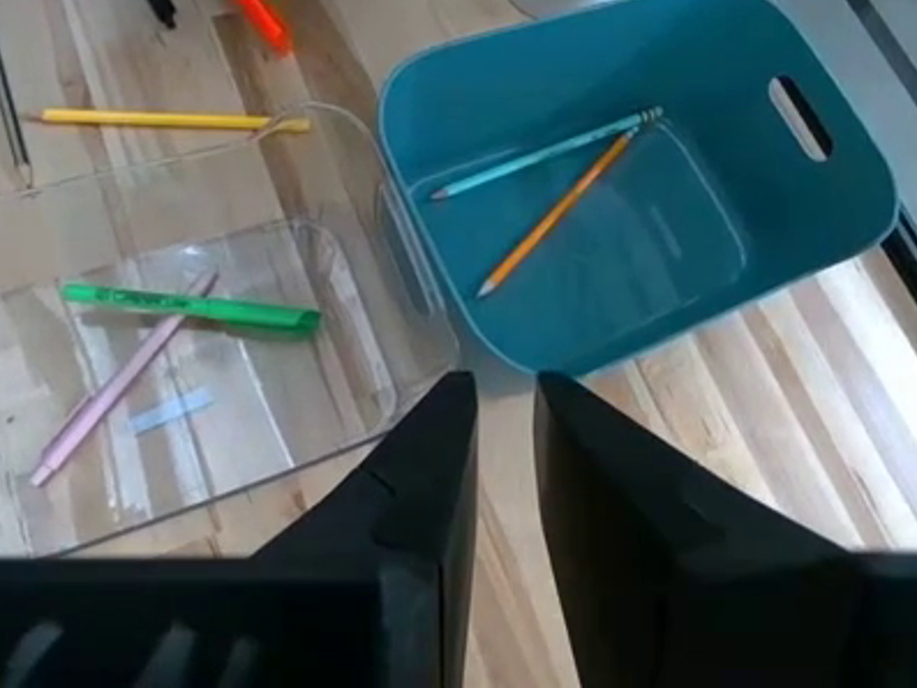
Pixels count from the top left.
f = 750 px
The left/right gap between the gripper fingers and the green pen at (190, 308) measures 156 mm to the left.
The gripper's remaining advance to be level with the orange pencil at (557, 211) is 391 mm.
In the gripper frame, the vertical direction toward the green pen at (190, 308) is down.
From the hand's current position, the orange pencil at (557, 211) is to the right.
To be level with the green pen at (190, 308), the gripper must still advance 296 mm.
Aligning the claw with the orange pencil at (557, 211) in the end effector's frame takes 65 mm to the right and 81 mm down.
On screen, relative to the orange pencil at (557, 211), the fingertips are lower.
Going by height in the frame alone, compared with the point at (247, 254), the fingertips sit lower.
